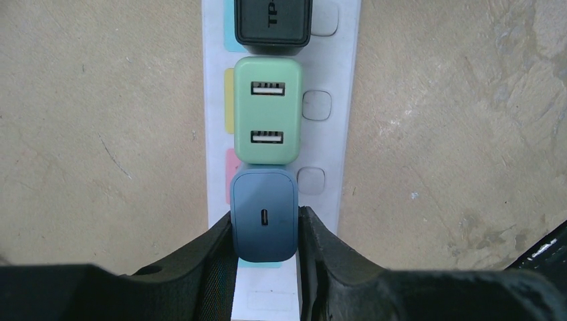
Where in 3D space is the plug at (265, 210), relative to the camera? Use the camera axes x forward, y left, z up and give the answer in millimetres.
(124, 10, -20)

Give the white power strip's coordinates in the camera frame, in millimetres, with axes x forward, y left, z up.
(211, 16, -100)

What are the camera-frame x, y, z coordinates of the green USB charger, in millimetres? The axes are x forward, y left, z up.
(116, 8, 35)

